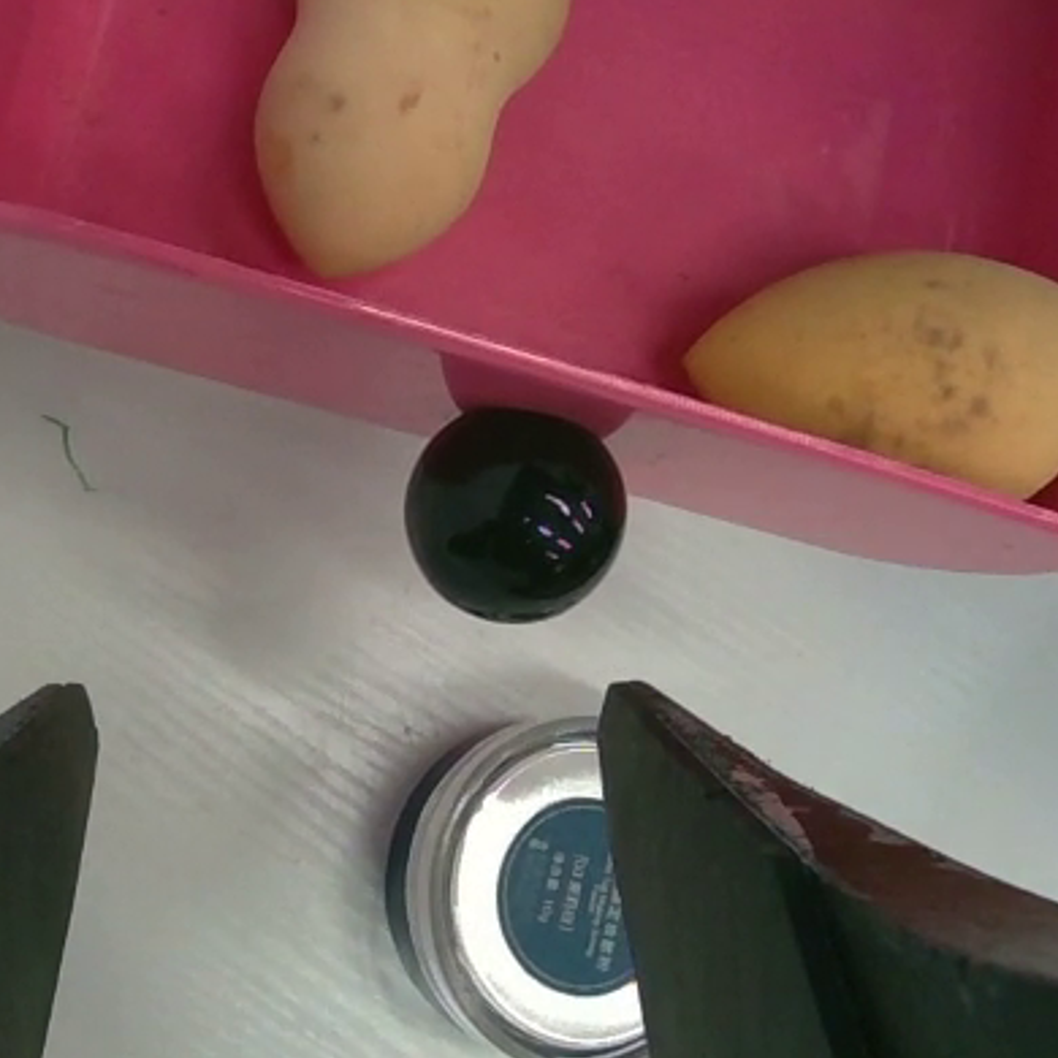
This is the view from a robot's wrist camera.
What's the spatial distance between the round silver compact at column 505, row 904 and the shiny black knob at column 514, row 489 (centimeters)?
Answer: 8.8
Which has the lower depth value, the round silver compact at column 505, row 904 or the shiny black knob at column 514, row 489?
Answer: shiny black knob
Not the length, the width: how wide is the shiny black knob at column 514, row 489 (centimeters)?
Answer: 3.0
